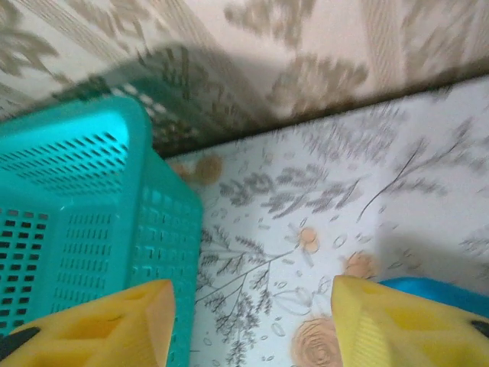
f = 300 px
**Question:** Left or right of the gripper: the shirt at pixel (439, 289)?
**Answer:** Right.

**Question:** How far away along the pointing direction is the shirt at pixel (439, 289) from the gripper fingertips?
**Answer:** ~4 cm.

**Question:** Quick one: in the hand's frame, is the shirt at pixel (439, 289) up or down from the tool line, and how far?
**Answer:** Down by 4 cm.

